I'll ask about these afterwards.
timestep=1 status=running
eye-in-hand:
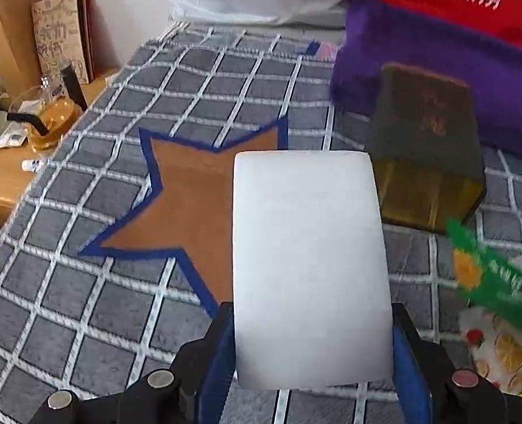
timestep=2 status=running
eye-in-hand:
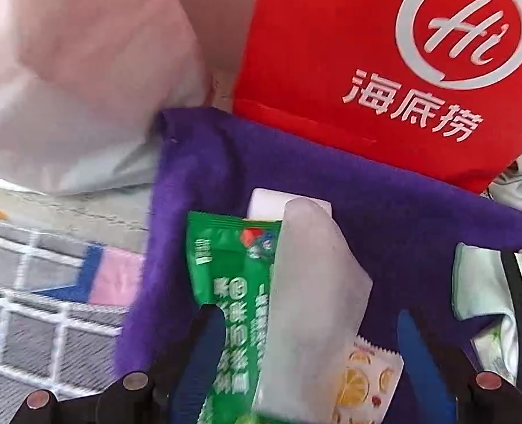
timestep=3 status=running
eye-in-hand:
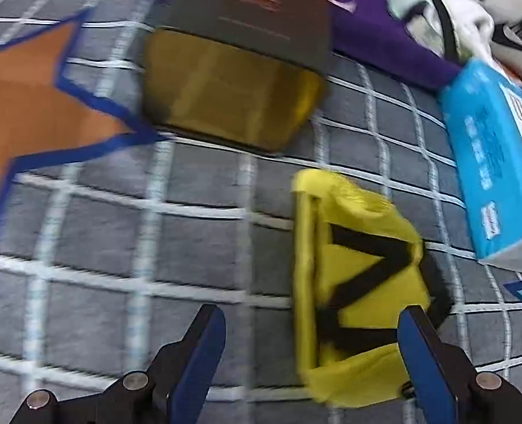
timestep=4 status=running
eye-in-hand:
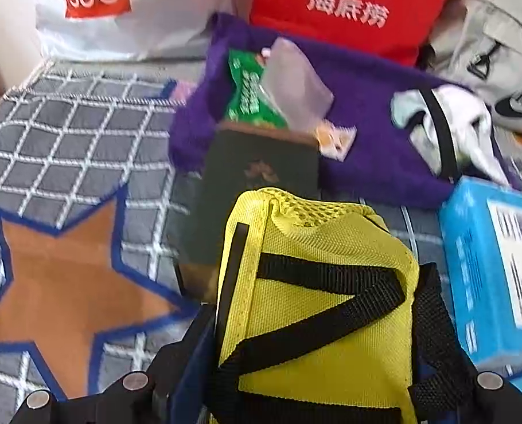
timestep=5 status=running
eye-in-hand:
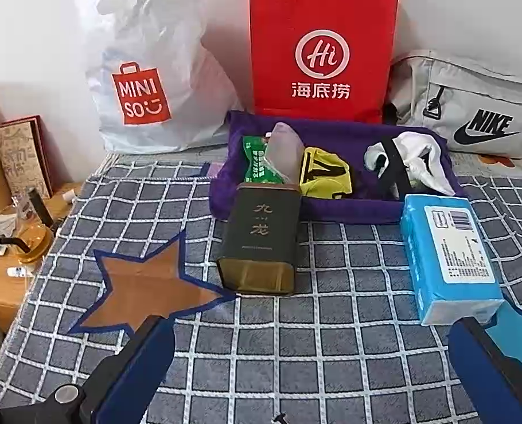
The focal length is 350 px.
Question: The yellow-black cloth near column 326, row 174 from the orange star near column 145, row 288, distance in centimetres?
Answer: 29 cm

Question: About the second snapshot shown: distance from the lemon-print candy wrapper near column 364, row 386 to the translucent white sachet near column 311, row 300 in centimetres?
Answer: 7 cm

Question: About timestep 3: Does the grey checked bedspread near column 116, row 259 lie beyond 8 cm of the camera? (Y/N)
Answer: Y

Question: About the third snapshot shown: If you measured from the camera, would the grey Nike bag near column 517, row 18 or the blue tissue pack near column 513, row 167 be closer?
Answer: the blue tissue pack

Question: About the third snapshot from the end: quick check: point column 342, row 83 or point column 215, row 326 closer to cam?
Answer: point column 215, row 326

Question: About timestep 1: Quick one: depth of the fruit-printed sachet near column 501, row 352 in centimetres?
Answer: 15 cm

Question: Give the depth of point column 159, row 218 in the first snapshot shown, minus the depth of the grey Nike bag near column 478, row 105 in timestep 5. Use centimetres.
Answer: -27 cm

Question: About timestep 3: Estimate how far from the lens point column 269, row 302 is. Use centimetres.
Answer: 15 cm

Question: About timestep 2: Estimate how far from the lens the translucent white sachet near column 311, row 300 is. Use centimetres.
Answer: 18 cm

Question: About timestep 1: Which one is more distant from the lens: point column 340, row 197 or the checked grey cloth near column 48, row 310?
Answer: the checked grey cloth near column 48, row 310

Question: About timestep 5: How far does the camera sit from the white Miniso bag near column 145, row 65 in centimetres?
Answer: 45 cm

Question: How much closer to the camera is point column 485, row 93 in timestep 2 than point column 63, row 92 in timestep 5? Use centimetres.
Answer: 51 cm

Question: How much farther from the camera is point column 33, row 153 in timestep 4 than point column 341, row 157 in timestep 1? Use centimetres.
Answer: 17 cm

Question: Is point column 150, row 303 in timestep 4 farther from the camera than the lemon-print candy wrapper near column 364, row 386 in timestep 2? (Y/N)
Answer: Y

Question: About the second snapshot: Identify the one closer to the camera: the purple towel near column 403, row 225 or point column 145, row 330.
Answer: point column 145, row 330

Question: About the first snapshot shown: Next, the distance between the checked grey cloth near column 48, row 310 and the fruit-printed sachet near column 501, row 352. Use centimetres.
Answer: 28 cm

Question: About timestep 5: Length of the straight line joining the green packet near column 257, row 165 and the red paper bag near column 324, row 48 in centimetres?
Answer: 21 cm

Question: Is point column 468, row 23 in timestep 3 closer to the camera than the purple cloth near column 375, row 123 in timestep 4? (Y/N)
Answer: Y

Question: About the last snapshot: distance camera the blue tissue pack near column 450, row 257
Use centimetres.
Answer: 33 cm

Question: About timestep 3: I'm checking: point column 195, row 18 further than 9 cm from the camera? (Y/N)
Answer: Y

